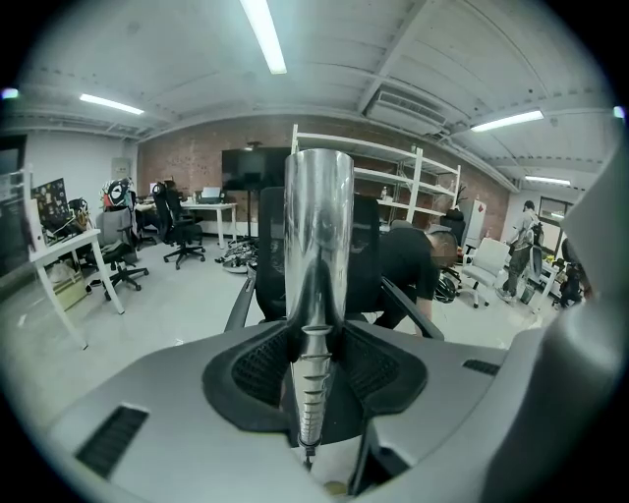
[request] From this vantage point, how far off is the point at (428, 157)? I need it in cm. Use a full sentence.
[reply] The point at (428, 157) appears at a camera distance of 254.8 cm.
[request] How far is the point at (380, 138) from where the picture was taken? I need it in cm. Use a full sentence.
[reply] In camera coordinates, the point at (380, 138) has a depth of 248.5 cm.
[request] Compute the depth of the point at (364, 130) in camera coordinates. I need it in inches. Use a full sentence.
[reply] From the viewpoint of this photo, the point at (364, 130) is 96.5 in away.
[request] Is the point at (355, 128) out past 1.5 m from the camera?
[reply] Yes
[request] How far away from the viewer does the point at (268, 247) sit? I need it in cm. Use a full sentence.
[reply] From the lens, the point at (268, 247) is about 51.9 cm away.
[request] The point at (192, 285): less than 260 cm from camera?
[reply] Yes
